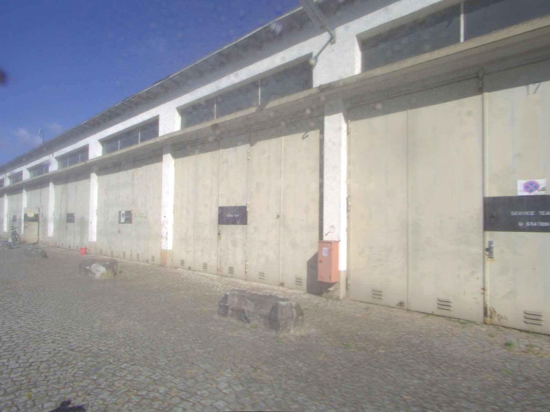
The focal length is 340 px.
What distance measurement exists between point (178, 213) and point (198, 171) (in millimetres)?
1549

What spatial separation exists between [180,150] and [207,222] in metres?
2.56

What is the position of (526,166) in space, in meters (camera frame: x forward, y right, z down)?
(4.86, 3.44, -0.52)

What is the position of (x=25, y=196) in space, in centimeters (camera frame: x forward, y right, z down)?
(2207, -1705, -66)

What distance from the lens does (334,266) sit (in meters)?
6.33

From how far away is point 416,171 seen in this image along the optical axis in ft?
19.0

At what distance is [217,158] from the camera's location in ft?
30.0

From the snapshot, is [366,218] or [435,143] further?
[366,218]

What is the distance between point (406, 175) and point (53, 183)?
19.1 m

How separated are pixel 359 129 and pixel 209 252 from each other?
199 inches

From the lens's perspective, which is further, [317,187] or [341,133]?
[317,187]

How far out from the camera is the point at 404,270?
5.81 metres

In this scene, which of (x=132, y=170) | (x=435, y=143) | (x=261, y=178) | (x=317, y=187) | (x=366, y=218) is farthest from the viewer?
(x=132, y=170)

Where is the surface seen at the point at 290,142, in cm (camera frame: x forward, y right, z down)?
(753, 33, -134)

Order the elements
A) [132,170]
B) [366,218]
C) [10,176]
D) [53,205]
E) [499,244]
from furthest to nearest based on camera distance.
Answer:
[10,176] > [53,205] > [132,170] > [366,218] > [499,244]

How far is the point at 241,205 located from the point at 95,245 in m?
9.21

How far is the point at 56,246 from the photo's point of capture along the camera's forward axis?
692 inches

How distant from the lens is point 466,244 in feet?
17.2

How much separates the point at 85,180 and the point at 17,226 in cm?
1344

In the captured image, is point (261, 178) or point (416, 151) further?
point (261, 178)

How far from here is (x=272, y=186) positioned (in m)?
7.81

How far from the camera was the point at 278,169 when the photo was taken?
25.3ft

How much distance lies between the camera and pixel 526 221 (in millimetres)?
4819
